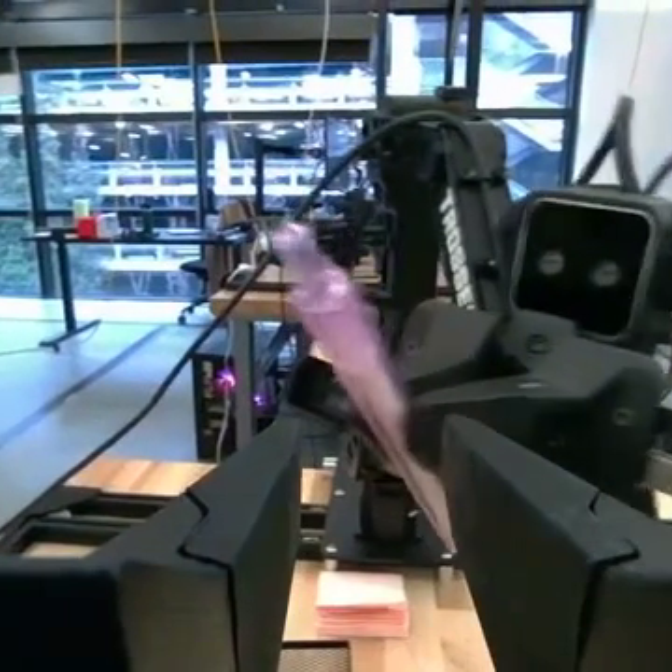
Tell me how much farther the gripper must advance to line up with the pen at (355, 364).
~0.6 cm
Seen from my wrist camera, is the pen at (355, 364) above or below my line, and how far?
1.4 cm up
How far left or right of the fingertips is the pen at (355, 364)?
0.4 cm to the left
